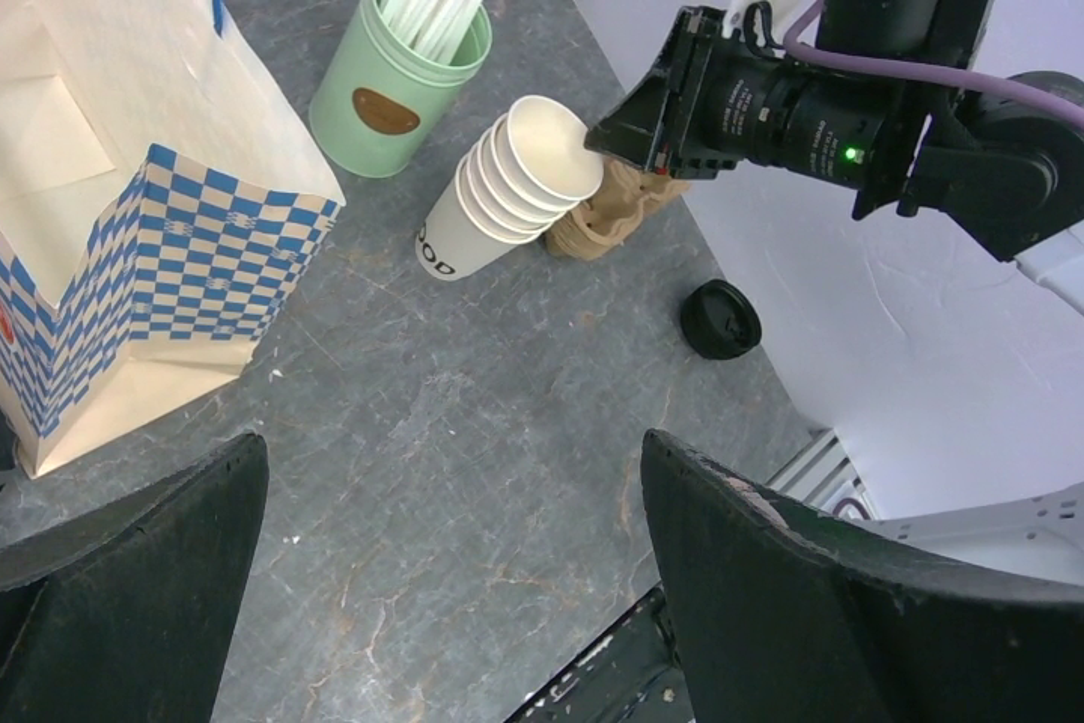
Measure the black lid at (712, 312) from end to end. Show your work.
Actual size ≈ 8.8 cm
Edge pixels: (697, 290), (740, 354)
Size in the image = √((740 - 697)² + (354 - 290)²) = 77 px
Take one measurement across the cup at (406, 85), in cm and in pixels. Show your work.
Actual size ≈ 10.0 cm
Edge pixels: (336, 52), (449, 105)
Size in the image = √((449 - 336)² + (105 - 52)²) = 125 px
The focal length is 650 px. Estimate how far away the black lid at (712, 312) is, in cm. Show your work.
Depth = focal length × actual size / size in the image = 650 × 8.8 / 77 = 74.3 cm
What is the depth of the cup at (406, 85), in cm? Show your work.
Depth = focal length × actual size / size in the image = 650 × 10.0 / 125 = 52.0 cm
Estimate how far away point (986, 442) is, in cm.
71.8
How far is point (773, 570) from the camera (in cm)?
8.5
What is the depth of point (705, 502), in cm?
10.8
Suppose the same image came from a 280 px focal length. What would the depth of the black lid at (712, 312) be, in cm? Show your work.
Depth = focal length × actual size / size in the image = 280 × 8.8 / 77 = 32.0 cm
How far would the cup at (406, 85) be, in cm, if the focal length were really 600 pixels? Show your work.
Depth = focal length × actual size / size in the image = 600 × 10.0 / 125 = 48.0 cm
